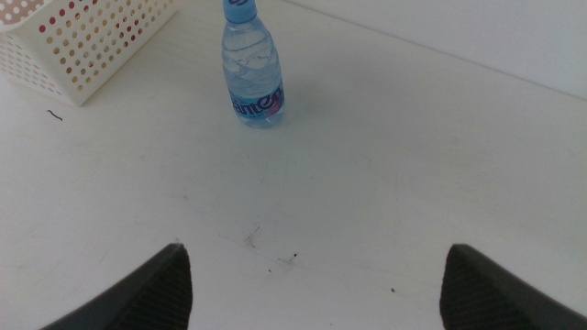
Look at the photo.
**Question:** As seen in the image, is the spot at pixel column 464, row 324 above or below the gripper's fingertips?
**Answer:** below

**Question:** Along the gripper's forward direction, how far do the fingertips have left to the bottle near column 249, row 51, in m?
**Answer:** 0.353

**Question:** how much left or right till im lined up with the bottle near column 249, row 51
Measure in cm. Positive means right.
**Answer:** -5.3

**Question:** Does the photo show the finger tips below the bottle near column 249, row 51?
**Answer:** yes

